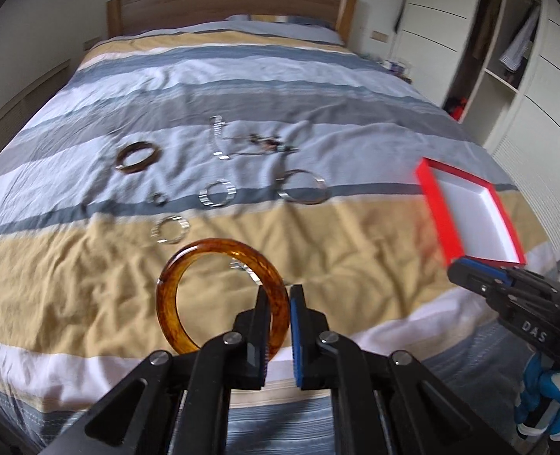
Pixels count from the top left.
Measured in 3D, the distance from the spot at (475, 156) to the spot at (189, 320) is 0.75 meters.
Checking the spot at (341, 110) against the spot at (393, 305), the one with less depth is the spot at (393, 305).
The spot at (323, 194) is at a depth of 0.32 meters.
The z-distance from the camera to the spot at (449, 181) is 0.38 meters.
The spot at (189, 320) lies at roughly 0.18 meters from the camera.
